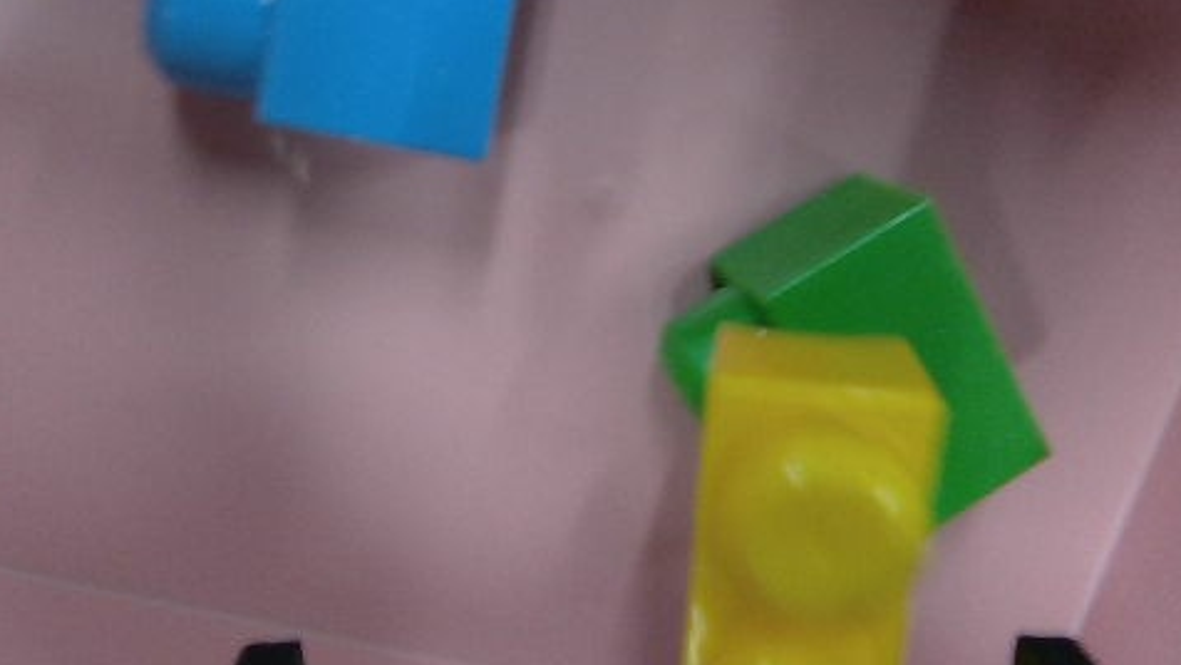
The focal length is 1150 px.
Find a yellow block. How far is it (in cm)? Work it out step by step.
Location: (824, 425)
Opposite edges: (693, 566), (911, 585)
Apparent size = √((911 − 693)² + (585 − 566)²) = 219 px
Actual size ≈ 2.9 cm
Depth = focal length × actual size ÷ apparent size = 1150 × 2.9 ÷ 219 = 15.2 cm
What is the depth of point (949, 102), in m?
0.248
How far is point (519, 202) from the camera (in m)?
0.233
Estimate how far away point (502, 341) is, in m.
0.238
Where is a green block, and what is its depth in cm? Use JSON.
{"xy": [857, 264], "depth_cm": 21.6}
